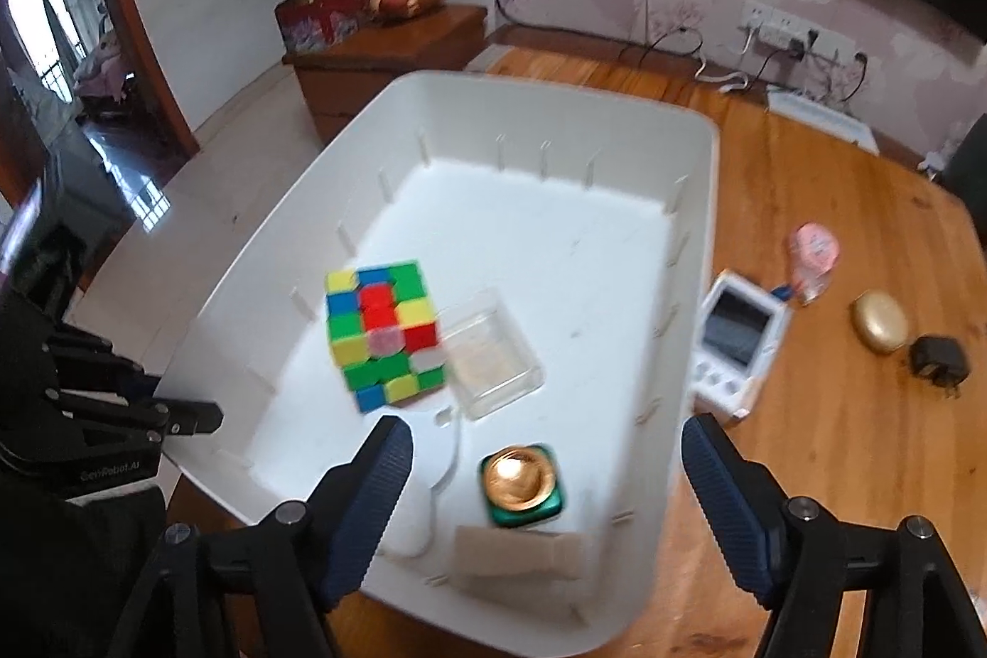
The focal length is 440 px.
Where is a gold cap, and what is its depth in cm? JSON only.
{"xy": [521, 485], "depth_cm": 18.8}
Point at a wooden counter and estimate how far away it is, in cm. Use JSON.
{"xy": [863, 443], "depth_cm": 23.7}
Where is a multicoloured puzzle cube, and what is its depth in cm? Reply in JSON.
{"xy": [384, 343], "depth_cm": 20.6}
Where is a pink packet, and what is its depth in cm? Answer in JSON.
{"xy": [814, 254], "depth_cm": 30.4}
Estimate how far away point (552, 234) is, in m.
0.326
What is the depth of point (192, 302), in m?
1.069
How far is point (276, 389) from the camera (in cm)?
25.0
